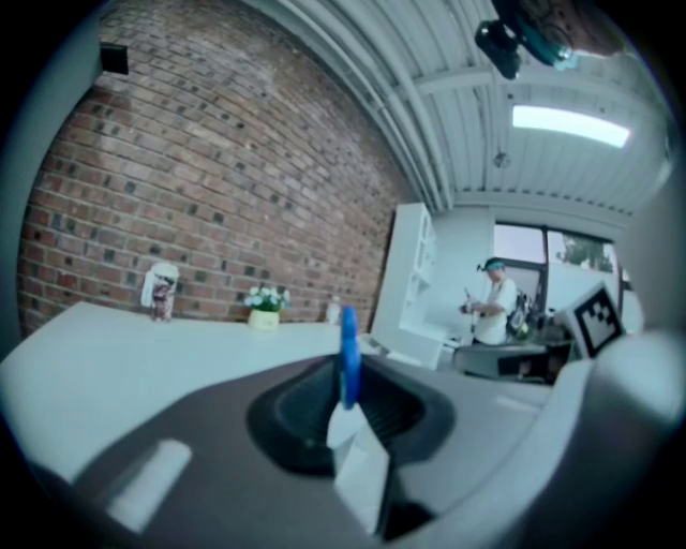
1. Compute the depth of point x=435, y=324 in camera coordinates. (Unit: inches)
around 82.2 inches
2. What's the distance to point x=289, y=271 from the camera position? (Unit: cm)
around 79.4 centimeters
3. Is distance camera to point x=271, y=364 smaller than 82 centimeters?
yes
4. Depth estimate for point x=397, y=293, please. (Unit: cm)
around 136.1 centimeters
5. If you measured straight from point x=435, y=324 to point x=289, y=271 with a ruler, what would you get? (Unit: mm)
around 2165 millimeters
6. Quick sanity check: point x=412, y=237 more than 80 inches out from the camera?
no
